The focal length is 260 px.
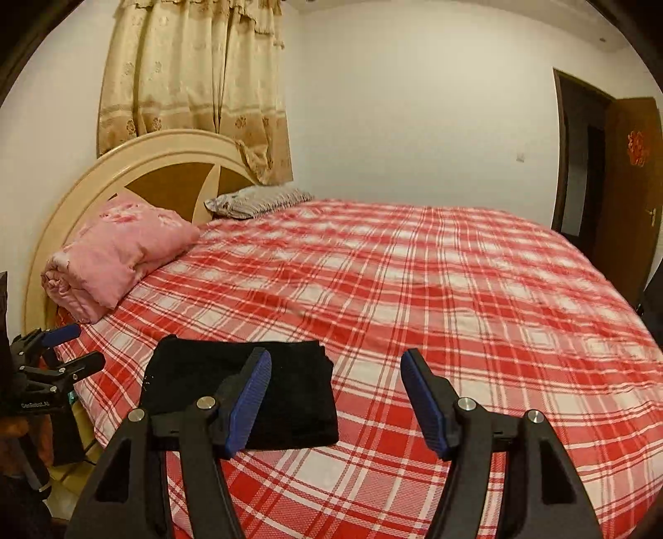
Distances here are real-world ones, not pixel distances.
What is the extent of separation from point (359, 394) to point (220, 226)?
3.484 feet

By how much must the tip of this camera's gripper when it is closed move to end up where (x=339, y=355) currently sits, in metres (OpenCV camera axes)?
(0.007, 0.074, 0.260)

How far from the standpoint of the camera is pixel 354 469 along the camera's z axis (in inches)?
8.87

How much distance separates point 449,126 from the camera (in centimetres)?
171.6

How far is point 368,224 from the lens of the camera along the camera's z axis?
3.325ft

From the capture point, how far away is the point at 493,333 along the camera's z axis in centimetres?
39.3

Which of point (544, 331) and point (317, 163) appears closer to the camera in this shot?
point (544, 331)

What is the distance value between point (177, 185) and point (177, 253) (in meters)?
0.506

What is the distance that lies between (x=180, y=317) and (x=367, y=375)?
0.406 meters

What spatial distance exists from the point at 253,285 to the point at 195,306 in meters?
0.150

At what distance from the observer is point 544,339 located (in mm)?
356

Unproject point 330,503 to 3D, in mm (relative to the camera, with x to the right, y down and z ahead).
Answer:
(-3, 224, 190)

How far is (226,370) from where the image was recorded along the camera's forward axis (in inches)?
12.47

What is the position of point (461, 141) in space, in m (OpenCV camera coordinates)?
(1.097, -1.240, 1.741)

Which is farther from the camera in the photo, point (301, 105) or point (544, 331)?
point (301, 105)

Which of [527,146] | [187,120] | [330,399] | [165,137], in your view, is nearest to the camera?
[330,399]

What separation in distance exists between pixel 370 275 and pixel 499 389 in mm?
407

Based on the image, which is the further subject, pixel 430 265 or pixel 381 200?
pixel 381 200

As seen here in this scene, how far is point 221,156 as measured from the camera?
4.080 ft

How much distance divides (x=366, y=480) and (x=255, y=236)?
884mm

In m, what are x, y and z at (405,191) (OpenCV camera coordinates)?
(0.641, -0.841, 2.120)

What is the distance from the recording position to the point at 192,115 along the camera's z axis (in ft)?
3.374

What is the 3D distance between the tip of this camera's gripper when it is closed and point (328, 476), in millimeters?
193

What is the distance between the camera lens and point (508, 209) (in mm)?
1834

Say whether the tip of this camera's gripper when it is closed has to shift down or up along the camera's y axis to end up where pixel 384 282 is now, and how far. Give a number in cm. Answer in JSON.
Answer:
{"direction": "up", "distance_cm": 4.3}

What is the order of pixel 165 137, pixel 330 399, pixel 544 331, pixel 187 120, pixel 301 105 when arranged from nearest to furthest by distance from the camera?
pixel 330 399
pixel 544 331
pixel 165 137
pixel 187 120
pixel 301 105

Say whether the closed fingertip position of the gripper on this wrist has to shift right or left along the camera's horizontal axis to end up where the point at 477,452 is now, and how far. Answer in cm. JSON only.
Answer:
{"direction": "right", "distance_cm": 3.9}
